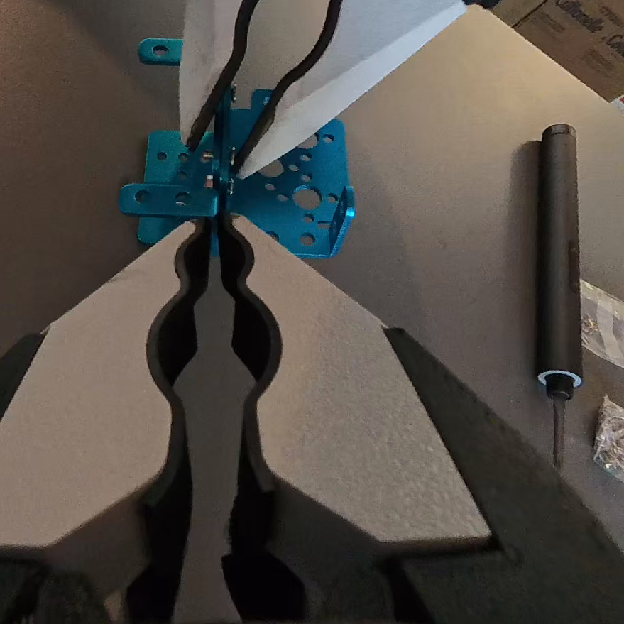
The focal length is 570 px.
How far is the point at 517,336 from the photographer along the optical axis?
0.27 metres

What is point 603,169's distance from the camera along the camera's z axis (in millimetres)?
375

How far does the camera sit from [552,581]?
0.221 feet

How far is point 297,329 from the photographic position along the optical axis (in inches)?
3.82

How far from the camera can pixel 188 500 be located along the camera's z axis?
0.15 metres

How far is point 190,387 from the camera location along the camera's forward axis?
0.16 m

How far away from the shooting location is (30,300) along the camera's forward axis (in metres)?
0.14

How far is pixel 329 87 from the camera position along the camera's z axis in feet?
0.44

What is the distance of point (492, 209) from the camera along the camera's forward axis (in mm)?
289
